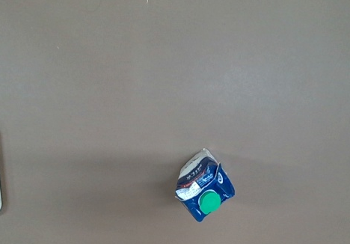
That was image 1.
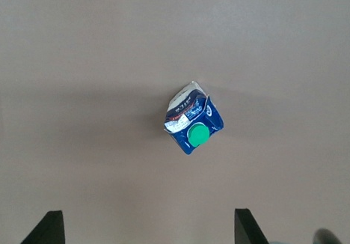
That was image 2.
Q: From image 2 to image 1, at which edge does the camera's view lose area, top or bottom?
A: bottom
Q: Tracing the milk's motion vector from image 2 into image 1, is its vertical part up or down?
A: down
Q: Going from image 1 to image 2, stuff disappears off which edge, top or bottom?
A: top
